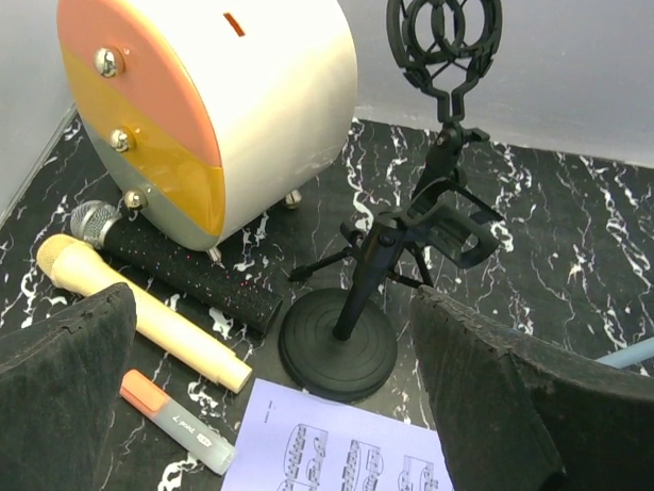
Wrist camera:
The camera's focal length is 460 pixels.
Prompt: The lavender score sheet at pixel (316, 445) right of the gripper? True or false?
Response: True.

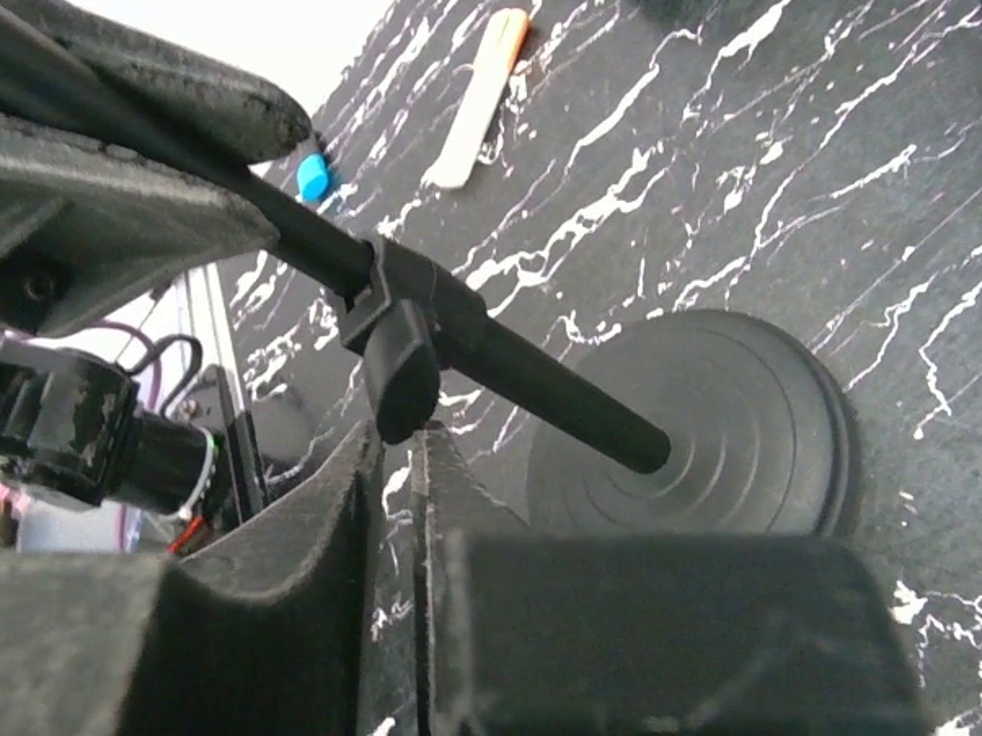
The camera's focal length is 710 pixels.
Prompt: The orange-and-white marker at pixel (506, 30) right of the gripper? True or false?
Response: True.

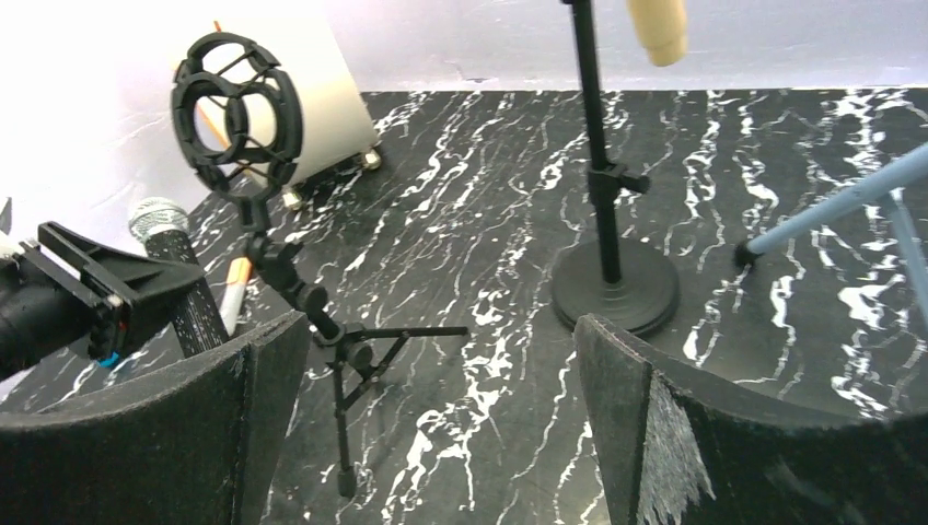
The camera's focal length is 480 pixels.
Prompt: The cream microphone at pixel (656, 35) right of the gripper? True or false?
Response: True.

